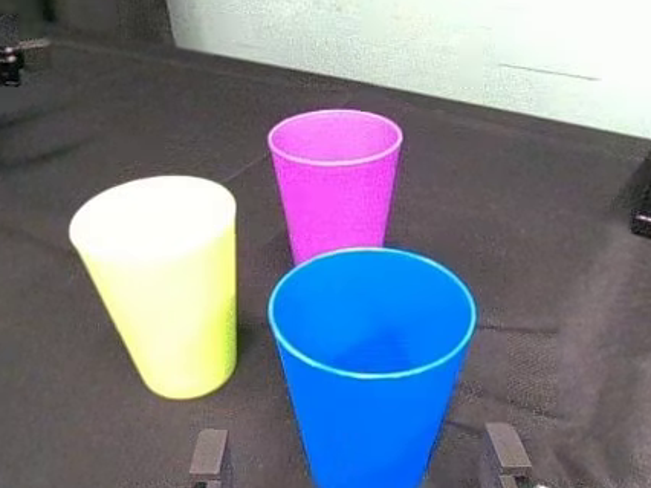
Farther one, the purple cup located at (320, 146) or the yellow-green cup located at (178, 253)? purple cup
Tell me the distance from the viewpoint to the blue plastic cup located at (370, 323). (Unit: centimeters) 22.5
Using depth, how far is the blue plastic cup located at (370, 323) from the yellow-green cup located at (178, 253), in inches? 2.9
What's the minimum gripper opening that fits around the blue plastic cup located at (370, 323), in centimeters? 5.5
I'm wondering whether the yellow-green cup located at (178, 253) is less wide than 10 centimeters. yes
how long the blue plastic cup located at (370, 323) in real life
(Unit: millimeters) 88
